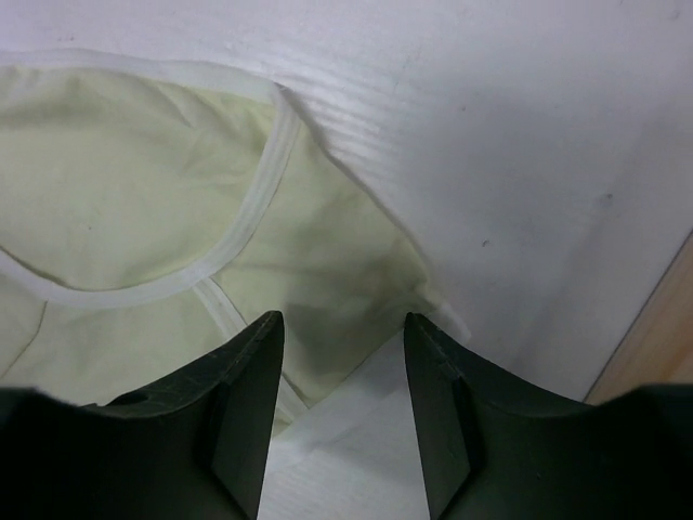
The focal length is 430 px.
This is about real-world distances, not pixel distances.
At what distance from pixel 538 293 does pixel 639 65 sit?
0.073 m

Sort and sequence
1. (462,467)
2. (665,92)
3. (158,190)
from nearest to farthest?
(462,467) → (665,92) → (158,190)

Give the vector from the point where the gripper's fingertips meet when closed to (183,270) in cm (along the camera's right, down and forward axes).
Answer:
(-5.7, -1.4, 1.0)

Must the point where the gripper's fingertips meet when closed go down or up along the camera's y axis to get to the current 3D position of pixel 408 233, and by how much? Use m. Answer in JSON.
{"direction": "up", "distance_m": 0.027}

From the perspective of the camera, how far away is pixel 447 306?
149mm

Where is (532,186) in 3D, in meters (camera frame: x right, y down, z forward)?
(0.060, -0.023, 0.135)

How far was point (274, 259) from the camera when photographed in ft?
0.497

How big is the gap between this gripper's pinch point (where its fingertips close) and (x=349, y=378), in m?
0.028

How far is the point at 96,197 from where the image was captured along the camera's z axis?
0.516 feet

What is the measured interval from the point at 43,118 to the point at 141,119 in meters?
0.039

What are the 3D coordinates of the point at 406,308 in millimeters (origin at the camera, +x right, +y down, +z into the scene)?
(22, 17, 148)

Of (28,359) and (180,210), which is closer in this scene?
(180,210)

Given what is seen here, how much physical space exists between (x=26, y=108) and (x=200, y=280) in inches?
3.45

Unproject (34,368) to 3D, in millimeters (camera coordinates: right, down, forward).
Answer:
(-135, 48, 183)

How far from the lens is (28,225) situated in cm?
16.5

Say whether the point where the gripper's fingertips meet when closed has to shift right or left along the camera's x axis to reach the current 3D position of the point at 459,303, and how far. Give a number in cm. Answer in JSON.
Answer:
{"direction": "right", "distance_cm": 4.3}

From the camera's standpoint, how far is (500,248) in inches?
5.57

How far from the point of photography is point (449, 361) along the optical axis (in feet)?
0.309

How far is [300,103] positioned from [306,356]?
89 millimetres

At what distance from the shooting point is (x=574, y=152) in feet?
0.428

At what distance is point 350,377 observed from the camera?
0.159 metres

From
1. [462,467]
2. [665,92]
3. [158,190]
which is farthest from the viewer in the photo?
[158,190]

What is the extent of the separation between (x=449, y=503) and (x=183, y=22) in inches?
6.12

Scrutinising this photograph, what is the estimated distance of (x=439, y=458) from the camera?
0.293 ft

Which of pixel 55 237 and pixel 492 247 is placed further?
pixel 55 237

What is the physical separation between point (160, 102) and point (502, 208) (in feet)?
0.394
